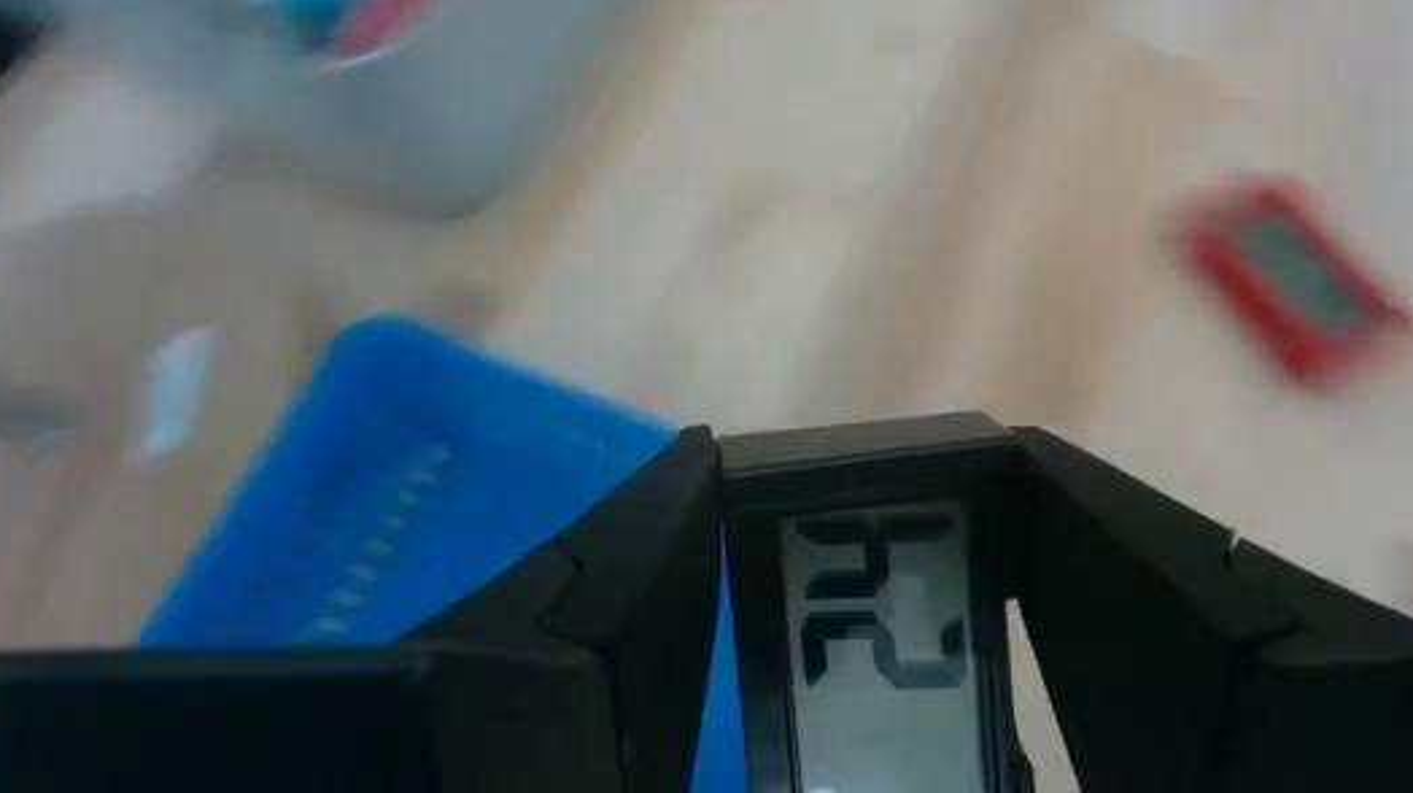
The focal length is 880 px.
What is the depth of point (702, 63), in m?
0.321
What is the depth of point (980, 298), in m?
0.275
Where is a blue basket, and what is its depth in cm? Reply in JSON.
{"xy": [443, 454], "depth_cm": 24.7}
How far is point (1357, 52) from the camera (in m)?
0.316
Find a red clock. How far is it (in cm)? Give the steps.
Pixel: (1322, 316)
Edge pixels: (1220, 196), (1360, 360)
Span in the image = sqrt((1360 - 1220)**2 + (360 - 196)**2) = 216 px
Actual span ~ 6.3 cm
Distance = focal length * actual span / span in the image = 880 * 6.3 / 216 = 25.7 cm
